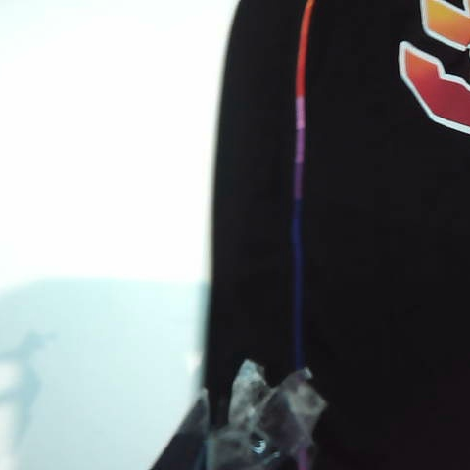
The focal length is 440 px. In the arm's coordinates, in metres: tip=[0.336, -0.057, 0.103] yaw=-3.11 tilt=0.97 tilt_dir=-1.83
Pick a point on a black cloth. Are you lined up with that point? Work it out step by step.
Black cloth: at (432, 220)
Going straight down, the gripper lands at: (147, 417)
Error right in the image ≈ 0.142 m
Error up in the image ≈ 0.104 m
Image right, in the arm's axes = (cos(yaw), sin(yaw)) = (cos(-3.11), sin(-3.11)) = (-1.000, -0.032)
Image up, in the arm's axes = (-sin(yaw), cos(yaw)) = (0.032, -1.000)
Move = error right · image right + error up · image up = 0.142 · (-1.000, -0.032) + 0.104 · (0.032, -1.000) = (-0.139, -0.109) m
Goal = tip + move = (0.336, -0.057) + (-0.139, -0.109) = (0.197, -0.166) m
Length of the move = √((-0.139)² + (-0.109)²) = 0.177 m
Lined up (within 0.02 m)? 0.177 ≥ 0.02, so no
